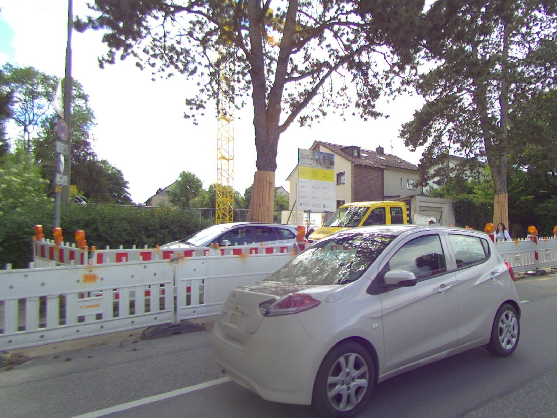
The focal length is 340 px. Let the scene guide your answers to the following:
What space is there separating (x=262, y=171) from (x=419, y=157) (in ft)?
48.3

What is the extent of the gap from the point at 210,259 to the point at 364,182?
3016 cm

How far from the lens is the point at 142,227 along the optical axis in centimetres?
1017

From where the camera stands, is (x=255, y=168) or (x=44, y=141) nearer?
(x=255, y=168)

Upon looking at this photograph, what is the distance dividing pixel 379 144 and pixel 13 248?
40743 mm

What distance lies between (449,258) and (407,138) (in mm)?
20676

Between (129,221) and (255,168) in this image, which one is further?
(255,168)

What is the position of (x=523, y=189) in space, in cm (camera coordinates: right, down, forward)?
(2003, -151, 2690)

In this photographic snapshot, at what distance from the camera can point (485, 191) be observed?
28.5 metres

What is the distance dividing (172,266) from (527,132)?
27.3 meters

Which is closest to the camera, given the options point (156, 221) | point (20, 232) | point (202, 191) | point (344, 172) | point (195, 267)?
point (195, 267)

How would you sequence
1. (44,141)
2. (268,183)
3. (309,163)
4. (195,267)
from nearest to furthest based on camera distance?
(195,267) < (268,183) < (309,163) < (44,141)

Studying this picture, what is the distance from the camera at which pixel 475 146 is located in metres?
24.3

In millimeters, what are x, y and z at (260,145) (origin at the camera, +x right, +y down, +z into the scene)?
(-626, -2147, 12160)

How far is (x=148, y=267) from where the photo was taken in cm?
502

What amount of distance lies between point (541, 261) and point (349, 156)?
2460 cm

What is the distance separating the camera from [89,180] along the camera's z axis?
70.0m

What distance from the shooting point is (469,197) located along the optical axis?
80.1 ft

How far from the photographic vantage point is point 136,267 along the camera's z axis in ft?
16.2

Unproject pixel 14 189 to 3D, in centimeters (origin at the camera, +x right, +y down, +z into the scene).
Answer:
(-717, -50, 978)

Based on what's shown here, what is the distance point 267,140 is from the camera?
1218cm

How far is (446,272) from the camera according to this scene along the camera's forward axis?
335cm
